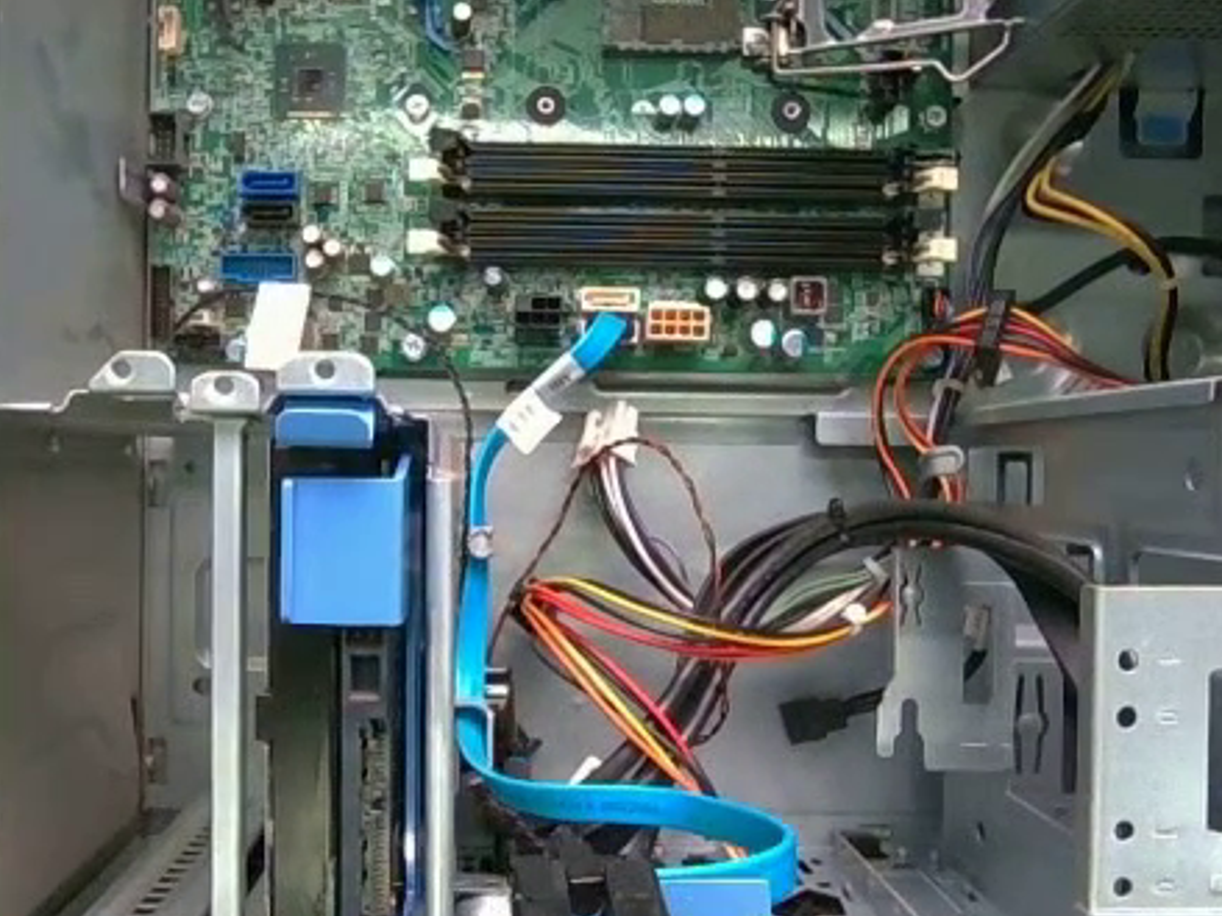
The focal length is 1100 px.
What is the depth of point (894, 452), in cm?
33.3
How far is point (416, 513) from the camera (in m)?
0.207
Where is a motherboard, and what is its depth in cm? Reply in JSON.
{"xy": [474, 93], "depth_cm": 33.2}
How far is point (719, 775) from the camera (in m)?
0.353
